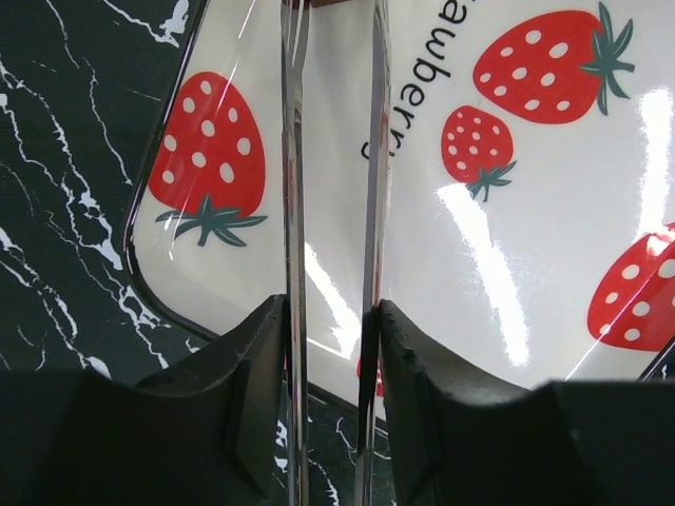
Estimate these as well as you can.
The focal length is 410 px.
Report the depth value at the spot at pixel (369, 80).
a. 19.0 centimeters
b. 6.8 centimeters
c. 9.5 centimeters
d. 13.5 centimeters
a
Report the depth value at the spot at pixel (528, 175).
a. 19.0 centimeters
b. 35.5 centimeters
a
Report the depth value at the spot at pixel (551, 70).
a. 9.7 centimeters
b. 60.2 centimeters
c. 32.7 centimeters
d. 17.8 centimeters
d
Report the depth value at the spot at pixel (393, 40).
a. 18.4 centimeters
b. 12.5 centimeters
a
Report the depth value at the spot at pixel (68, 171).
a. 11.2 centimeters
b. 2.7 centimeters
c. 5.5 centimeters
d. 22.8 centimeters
d
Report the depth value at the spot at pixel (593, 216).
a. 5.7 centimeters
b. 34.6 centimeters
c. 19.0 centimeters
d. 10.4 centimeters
c
